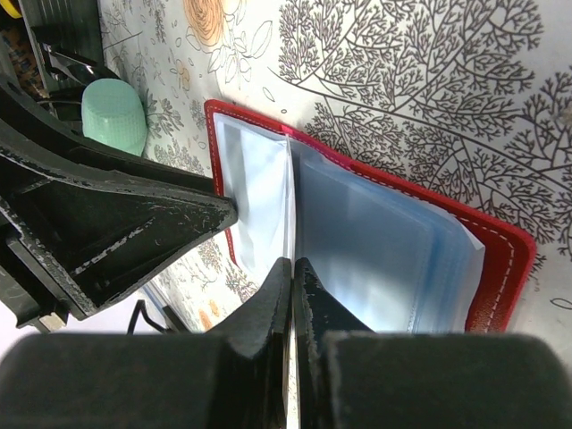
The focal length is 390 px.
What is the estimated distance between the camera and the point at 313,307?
94mm

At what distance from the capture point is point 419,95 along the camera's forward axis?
102 millimetres

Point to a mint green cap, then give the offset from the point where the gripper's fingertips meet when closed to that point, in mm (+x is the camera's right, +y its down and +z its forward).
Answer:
(114,115), offset (-122, -89, 123)

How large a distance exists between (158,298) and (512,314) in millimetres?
532

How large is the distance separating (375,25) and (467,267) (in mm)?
71

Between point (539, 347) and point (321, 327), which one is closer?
point (539, 347)

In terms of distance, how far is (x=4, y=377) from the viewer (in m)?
0.033

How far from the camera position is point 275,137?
0.519 ft

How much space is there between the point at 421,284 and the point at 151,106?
0.243 metres

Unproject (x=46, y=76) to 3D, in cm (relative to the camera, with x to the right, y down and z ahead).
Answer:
(-19.6, -11.3, 32.0)

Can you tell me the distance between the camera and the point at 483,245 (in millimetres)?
99

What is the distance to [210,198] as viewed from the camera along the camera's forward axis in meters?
0.190

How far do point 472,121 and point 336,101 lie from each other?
0.048 m

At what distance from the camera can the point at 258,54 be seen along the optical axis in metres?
0.155

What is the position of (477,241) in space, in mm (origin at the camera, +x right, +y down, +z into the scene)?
(50, 7, 99)

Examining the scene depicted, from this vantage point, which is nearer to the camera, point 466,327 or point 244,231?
point 466,327

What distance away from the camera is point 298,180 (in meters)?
0.157

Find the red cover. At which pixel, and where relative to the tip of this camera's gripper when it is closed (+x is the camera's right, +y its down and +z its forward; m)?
(507, 259), offset (0.052, -0.009, -0.054)

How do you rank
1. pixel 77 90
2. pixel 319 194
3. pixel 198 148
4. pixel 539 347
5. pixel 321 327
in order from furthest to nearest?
pixel 77 90 → pixel 198 148 → pixel 319 194 → pixel 321 327 → pixel 539 347
